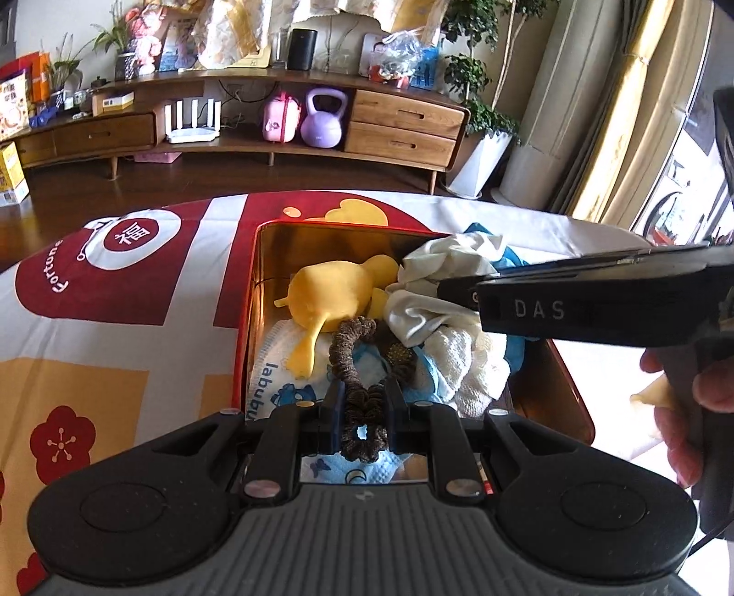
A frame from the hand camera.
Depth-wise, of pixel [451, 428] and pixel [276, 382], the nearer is pixel [451, 428].
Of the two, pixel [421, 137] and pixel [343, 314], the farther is pixel [421, 137].
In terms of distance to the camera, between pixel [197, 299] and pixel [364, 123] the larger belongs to pixel [364, 123].
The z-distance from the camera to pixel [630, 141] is 114 centimetres.
